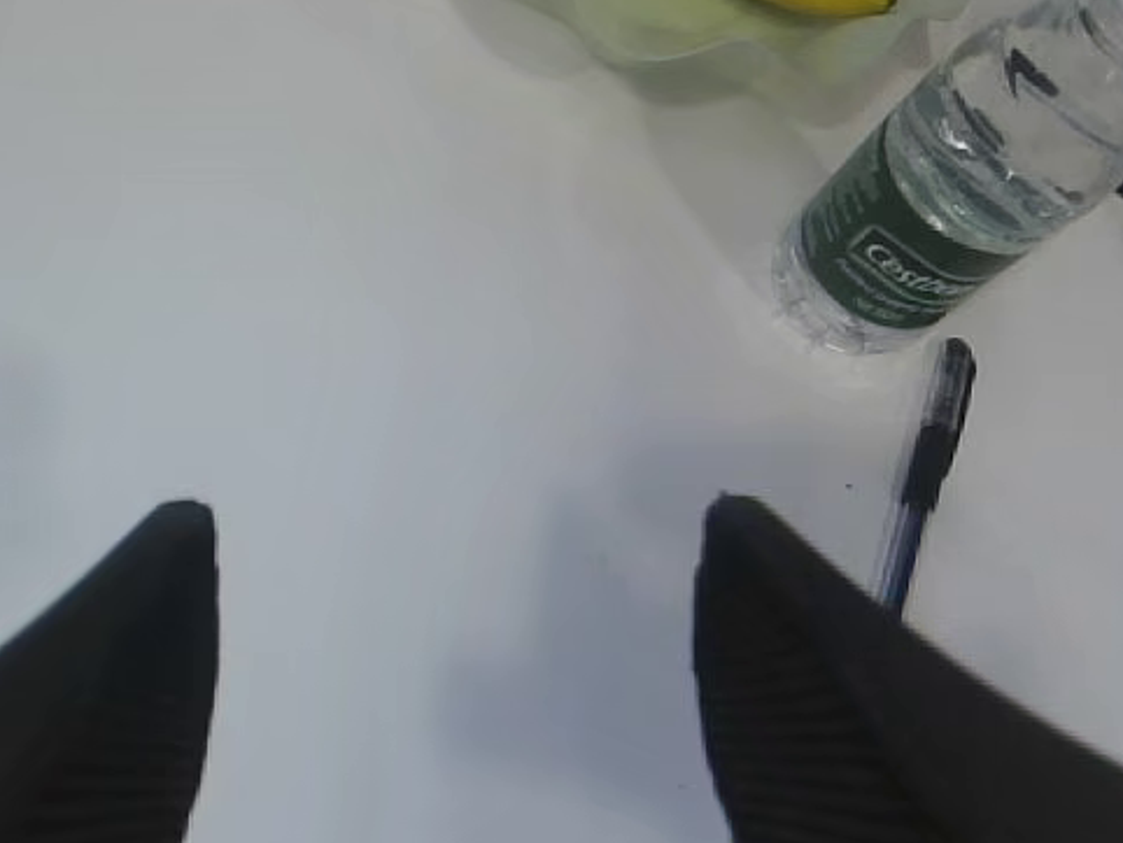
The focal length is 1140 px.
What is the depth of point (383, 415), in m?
0.368
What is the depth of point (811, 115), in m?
0.461
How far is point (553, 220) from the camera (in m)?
0.415
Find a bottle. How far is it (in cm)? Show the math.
Pixel: (1044, 108)
Edge pixels: (945, 61), (1065, 224)
Span in pixels = sqrt((1065 - 945)^2 + (224 - 61)^2) = 202 px
Real span ≈ 5.6 cm
Distance from the camera = focal length * real span / span in pixels = 1140 * 5.6 / 202 = 31.6 cm
